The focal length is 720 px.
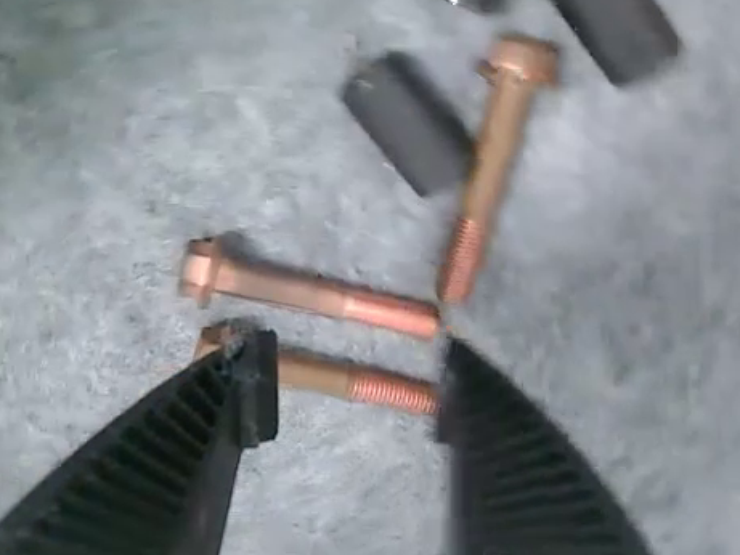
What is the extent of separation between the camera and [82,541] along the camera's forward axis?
8.4cm

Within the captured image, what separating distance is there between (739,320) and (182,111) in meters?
0.173

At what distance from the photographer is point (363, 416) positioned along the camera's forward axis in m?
0.234

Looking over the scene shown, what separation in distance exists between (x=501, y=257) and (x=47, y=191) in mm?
128

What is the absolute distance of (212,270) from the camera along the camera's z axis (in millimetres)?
190

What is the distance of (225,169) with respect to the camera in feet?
0.630

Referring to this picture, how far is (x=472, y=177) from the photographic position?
0.187 metres

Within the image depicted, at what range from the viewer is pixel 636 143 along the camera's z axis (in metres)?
0.196

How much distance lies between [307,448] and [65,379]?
0.259 feet

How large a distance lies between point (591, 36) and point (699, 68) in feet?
0.126

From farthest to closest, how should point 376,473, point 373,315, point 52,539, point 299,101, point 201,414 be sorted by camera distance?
point 376,473 → point 373,315 → point 299,101 → point 201,414 → point 52,539

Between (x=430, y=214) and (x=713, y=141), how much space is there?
0.252 feet

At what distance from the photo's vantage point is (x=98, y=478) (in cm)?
9.3

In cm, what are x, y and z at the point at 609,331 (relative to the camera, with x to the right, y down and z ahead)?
(7.2, 1.6, 22.3)

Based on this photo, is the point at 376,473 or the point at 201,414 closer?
the point at 201,414

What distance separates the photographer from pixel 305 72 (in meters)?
0.181

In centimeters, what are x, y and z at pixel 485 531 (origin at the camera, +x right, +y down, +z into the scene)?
(1.3, 3.0, 8.7)

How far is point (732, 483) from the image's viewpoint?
0.254 meters

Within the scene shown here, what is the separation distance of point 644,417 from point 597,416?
0.049 feet

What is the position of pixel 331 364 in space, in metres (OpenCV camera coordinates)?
(-0.012, 0.026, 0.218)

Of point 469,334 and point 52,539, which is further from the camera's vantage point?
point 469,334

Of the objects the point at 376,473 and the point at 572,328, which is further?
the point at 376,473

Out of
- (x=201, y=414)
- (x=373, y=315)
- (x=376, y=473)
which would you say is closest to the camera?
(x=201, y=414)
